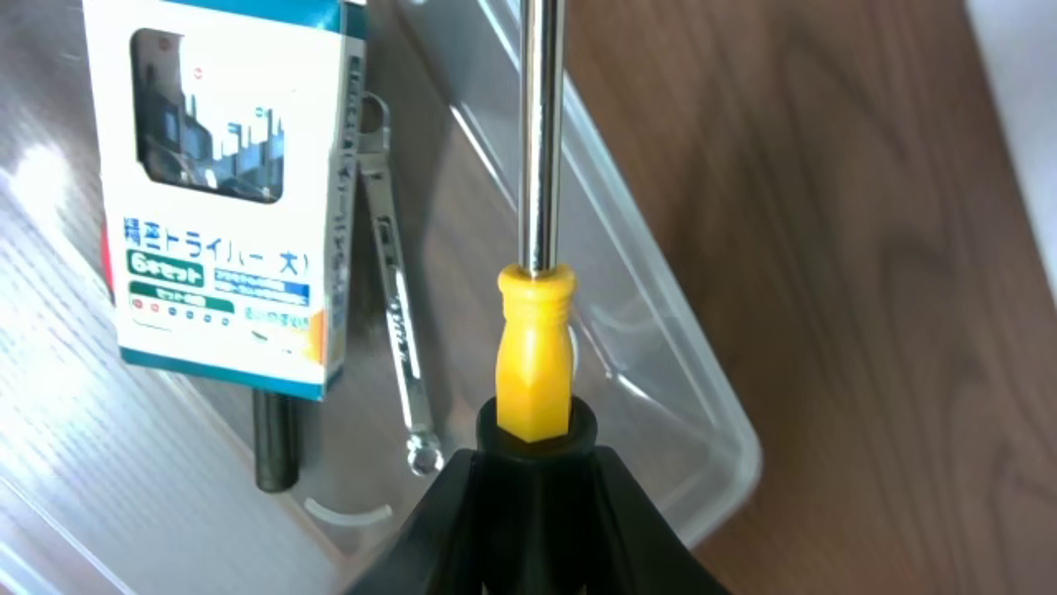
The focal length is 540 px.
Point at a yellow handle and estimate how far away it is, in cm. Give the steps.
Pixel: (534, 356)
Endpoints: (533, 442), (536, 277)
Span in the image = sqrt((536 - 533)^2 + (442 - 277)^2) = 165 px
Actual span ≈ 2.6 cm
Distance from the camera = focal length * actual span / span in the image = 540 * 2.6 / 165 = 8.5 cm
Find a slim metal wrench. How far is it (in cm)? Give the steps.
Pixel: (388, 281)
Endpoints: (367, 92), (427, 473)
Span in the image = sqrt((427 - 367)^2 + (473 - 92)^2) = 386 px
Actual span ≈ 17.3 cm
Distance from the camera = focal length * actual span / span in the image = 540 * 17.3 / 386 = 24.2 cm
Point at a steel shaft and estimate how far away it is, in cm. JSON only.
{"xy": [540, 133], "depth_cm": 7.2}
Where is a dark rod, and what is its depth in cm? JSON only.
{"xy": [276, 438], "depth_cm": 22.6}
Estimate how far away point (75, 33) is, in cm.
19.7
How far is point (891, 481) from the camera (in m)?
0.322
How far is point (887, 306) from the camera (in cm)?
30.0
